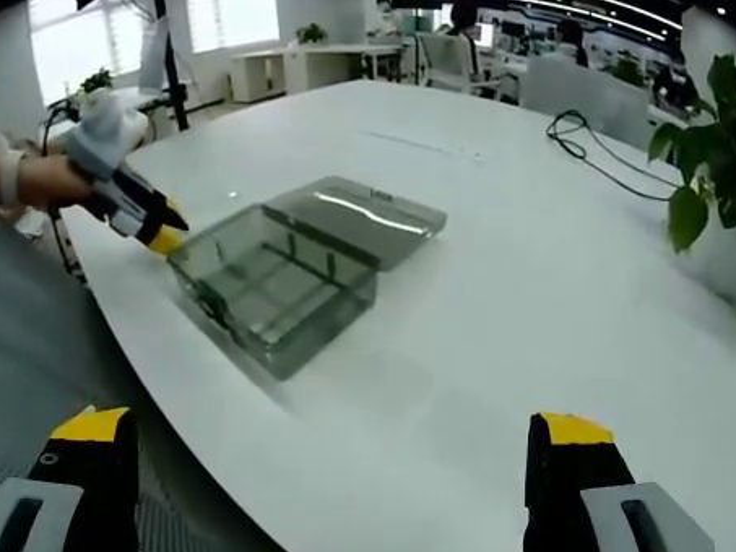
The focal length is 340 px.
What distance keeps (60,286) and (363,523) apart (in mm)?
358

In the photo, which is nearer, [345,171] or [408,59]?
[345,171]

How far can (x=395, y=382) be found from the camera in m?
0.237

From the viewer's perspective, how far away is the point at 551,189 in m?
0.480

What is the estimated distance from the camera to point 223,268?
32.9 cm

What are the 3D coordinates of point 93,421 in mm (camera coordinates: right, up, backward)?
(-85, -48, -76)

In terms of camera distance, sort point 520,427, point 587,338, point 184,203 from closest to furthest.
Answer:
point 520,427 → point 587,338 → point 184,203

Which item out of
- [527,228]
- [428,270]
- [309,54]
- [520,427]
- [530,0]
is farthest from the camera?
[530,0]

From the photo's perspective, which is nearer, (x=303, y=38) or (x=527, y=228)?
(x=527, y=228)

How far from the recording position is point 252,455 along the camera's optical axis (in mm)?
189

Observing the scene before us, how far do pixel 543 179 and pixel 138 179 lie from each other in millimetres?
589

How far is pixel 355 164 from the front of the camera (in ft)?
1.733

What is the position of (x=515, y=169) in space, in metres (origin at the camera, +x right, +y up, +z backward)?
(0.256, 0.178, -0.532)

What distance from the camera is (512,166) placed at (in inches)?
21.27

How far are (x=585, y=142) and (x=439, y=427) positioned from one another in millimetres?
854

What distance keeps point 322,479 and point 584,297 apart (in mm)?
288

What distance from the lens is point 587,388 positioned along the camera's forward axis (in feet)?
0.729

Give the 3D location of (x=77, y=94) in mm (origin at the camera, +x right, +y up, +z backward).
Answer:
(-2661, 1695, -2000)

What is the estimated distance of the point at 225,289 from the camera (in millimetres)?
305

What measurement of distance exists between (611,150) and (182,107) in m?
1.264

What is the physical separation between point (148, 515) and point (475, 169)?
23.03 inches

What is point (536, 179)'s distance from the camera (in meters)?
0.506

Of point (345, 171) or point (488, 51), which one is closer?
point (345, 171)
